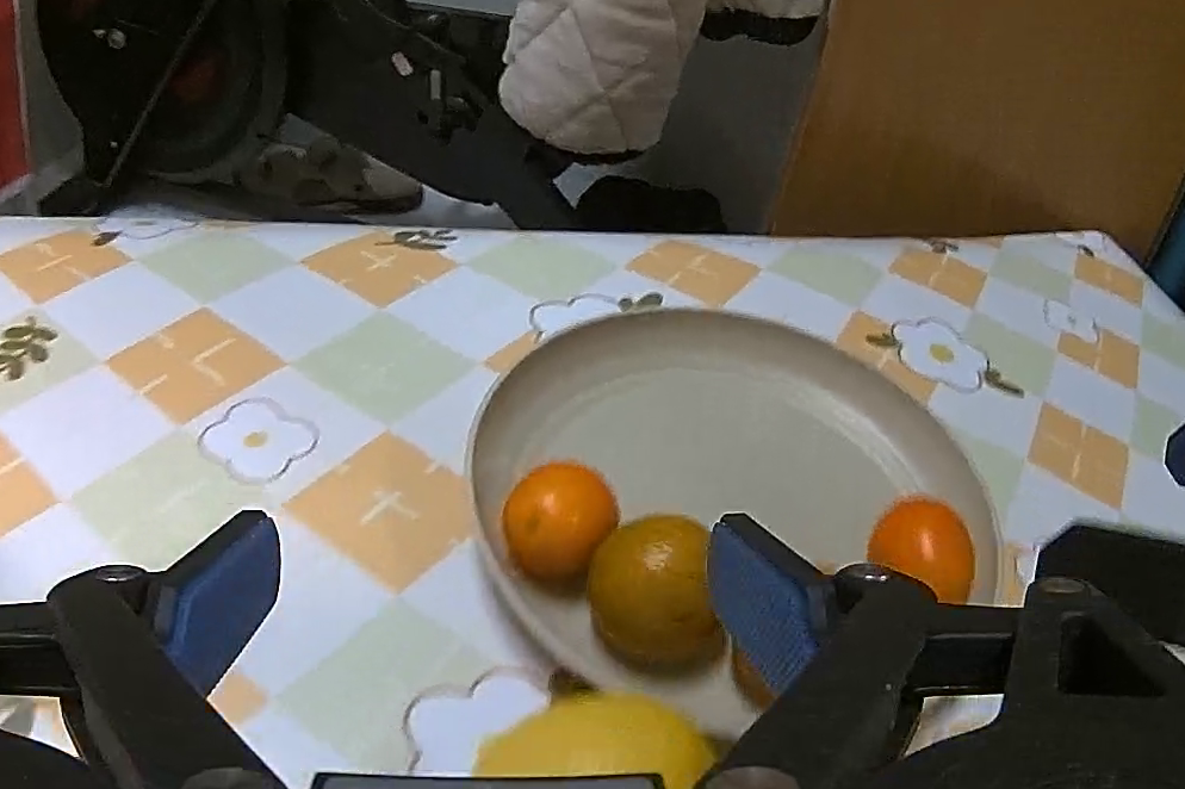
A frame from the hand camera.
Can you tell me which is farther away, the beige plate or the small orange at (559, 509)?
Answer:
the beige plate
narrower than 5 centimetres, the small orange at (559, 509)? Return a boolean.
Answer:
true
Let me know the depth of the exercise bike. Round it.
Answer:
111 centimetres
